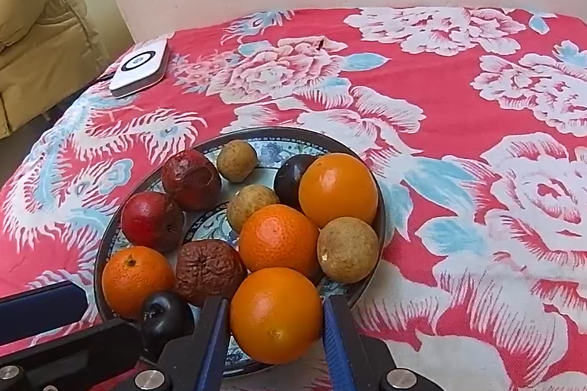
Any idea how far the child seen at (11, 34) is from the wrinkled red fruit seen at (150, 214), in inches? 27.7 inches.
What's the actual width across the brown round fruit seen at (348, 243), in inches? 0.9 inches.
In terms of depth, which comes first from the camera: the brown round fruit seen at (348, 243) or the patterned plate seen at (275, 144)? The brown round fruit.
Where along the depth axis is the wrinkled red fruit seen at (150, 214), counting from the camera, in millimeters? 179 millimeters.
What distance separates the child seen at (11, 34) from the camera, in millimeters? 571 millimeters.
